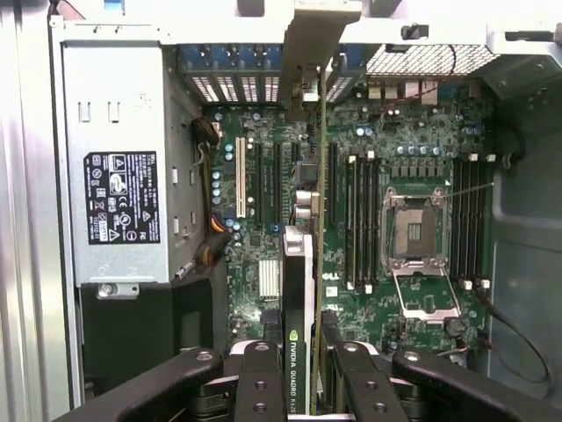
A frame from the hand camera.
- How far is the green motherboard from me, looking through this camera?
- 0.389 m.
